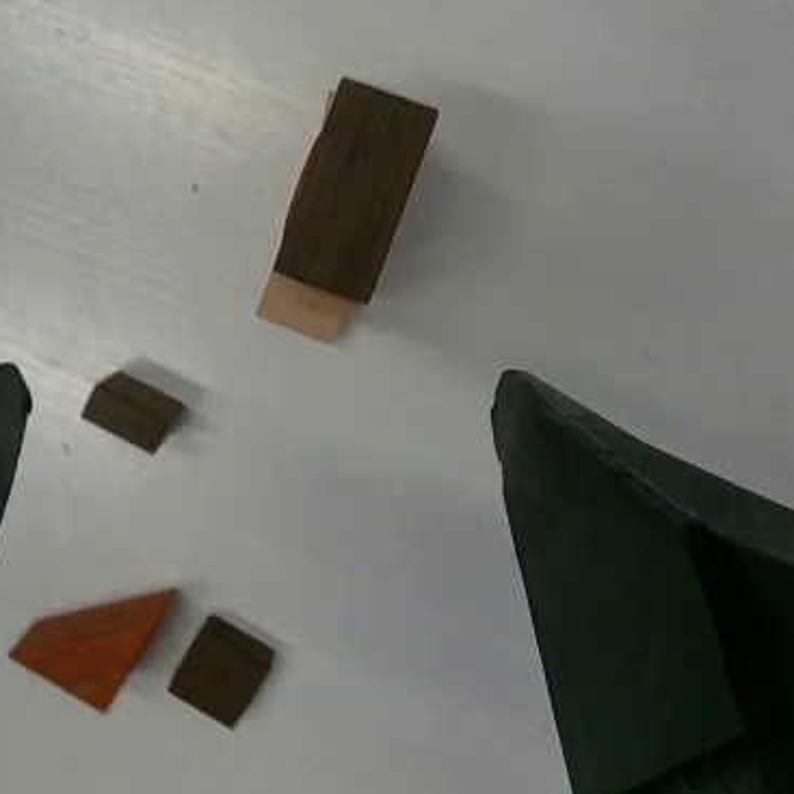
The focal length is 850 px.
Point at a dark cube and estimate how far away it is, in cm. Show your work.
Pixel: (219, 669)
Edges: (188, 645), (260, 689)
Size in pixels = sqrt((260 - 188)^2 + (689 - 645)^2) = 84 px
Physical size: about 3.2 cm
Distance from the camera = focal length * physical size / size in pixels = 850 * 3.2 / 84 = 32.4 cm
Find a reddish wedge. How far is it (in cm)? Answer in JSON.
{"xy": [96, 650], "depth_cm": 30.3}
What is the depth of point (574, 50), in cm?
30.9
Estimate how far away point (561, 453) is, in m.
0.111
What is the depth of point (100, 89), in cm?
32.0
